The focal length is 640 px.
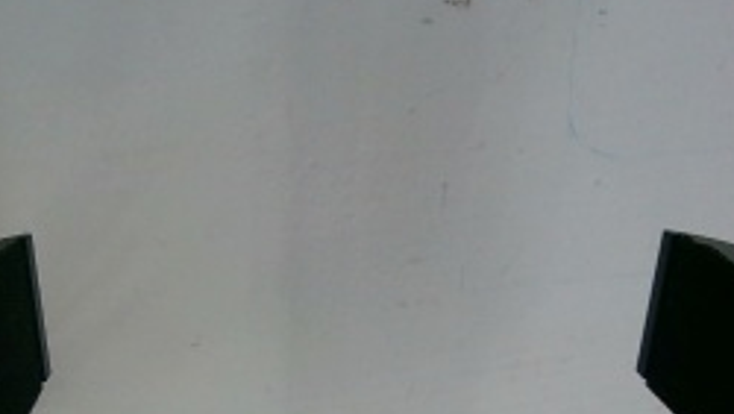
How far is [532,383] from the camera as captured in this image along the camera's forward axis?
0.407 meters

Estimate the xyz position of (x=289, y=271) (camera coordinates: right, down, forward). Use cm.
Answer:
(-4.3, 3.5, 34.2)

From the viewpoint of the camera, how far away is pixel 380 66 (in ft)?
1.031

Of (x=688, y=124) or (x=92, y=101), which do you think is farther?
(x=688, y=124)

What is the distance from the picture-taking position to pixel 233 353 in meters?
0.353

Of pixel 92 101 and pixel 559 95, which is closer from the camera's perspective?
pixel 92 101

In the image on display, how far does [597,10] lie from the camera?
330 mm

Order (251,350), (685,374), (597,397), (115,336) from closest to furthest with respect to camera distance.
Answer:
1. (685,374)
2. (115,336)
3. (251,350)
4. (597,397)

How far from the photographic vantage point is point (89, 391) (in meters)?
0.343

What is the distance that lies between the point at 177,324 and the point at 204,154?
0.323ft

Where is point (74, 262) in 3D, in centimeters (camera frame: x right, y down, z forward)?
(-15.2, 2.9, 31.3)

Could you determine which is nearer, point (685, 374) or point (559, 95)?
point (685, 374)

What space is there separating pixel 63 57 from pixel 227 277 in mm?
138

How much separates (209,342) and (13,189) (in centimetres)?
13.2

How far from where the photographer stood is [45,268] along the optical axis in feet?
1.021

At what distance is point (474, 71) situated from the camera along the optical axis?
32.7cm

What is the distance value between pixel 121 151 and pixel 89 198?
30 millimetres

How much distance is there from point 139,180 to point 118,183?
0.010 meters

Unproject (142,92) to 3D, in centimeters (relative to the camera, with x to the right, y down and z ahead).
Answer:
(-10.7, -5.5, 29.2)

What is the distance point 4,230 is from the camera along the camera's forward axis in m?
0.299

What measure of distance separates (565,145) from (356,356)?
162mm

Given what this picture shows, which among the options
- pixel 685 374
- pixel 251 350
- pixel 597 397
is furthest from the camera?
pixel 597 397

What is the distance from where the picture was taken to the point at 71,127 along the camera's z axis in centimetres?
29.0
